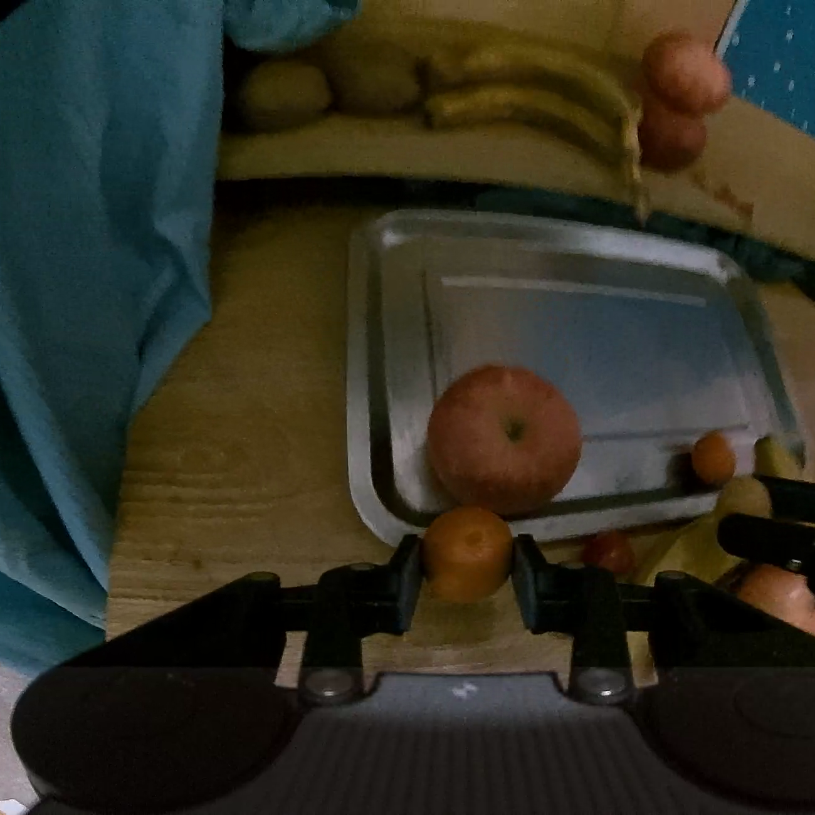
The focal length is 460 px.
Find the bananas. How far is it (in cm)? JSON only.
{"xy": [526, 104], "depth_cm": 25.2}
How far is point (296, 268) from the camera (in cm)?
26.3
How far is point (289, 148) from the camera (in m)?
0.23
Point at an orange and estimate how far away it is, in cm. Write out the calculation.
Pixel: (467, 553)
Edge pixels: (467, 506), (467, 604)
Span in pixels = 604 - 506 = 98 px
Actual span ~ 3.2 cm
Depth = focal length * actual span / span in pixels = 460 * 3.2 / 98 = 15.0 cm
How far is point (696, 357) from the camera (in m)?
0.28
